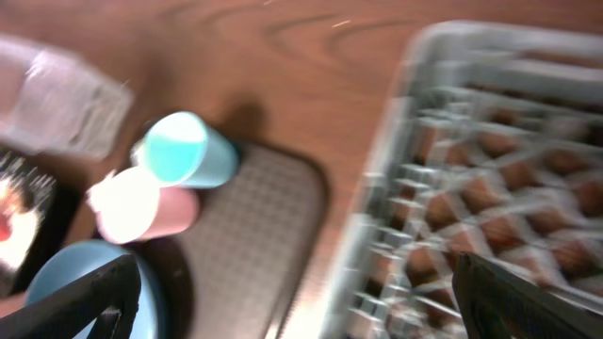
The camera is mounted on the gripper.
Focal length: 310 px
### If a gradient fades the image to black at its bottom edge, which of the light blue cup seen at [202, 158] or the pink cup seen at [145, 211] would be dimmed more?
the pink cup

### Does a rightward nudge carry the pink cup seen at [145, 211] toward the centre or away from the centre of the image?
toward the centre

